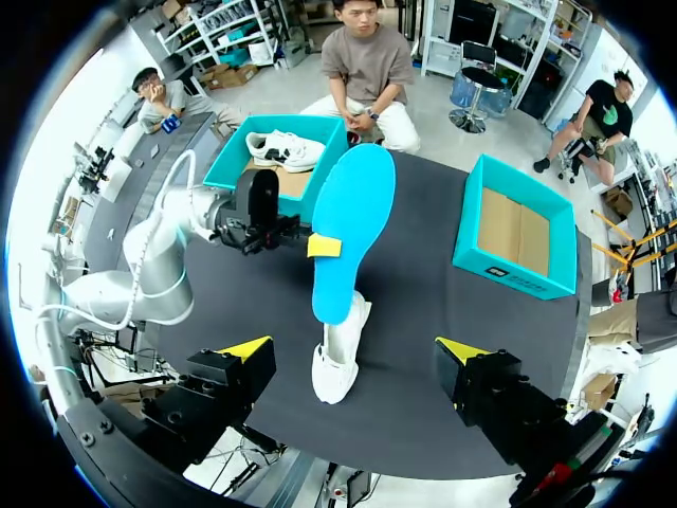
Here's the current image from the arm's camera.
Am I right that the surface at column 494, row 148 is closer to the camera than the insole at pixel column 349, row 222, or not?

No.

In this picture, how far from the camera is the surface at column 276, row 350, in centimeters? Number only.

54.2

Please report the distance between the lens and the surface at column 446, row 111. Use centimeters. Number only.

170.9

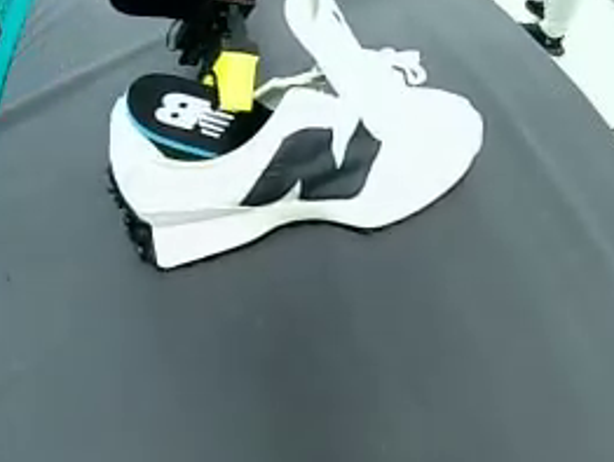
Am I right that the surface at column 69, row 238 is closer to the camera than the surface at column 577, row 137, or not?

Yes.

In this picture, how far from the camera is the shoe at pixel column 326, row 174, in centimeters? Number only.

33.6

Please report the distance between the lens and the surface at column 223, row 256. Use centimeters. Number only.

35.9

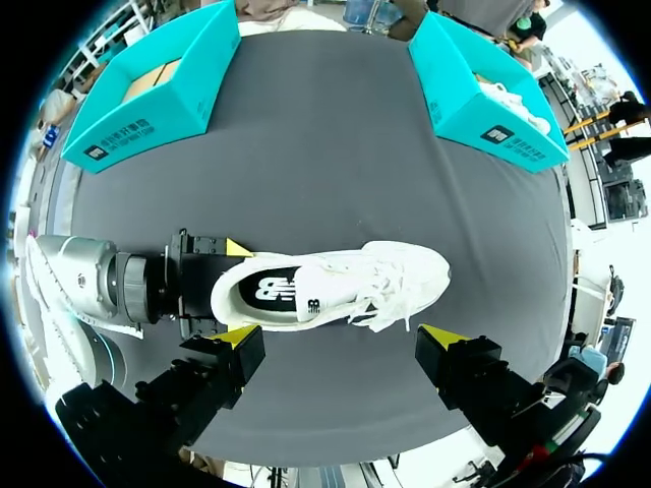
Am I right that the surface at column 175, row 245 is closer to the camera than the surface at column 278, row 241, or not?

Yes.

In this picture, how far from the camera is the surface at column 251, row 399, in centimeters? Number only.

26.0

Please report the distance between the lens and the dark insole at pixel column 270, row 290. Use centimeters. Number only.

24.0

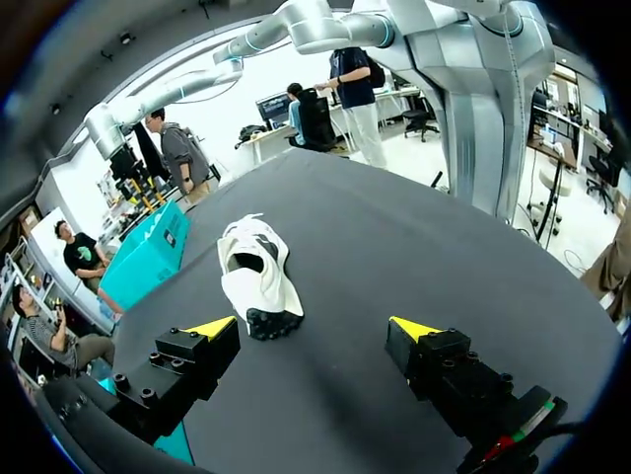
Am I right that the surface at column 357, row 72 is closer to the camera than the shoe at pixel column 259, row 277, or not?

No.

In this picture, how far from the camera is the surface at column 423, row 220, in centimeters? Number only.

35.2

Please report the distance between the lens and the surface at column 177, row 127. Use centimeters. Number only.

133.7

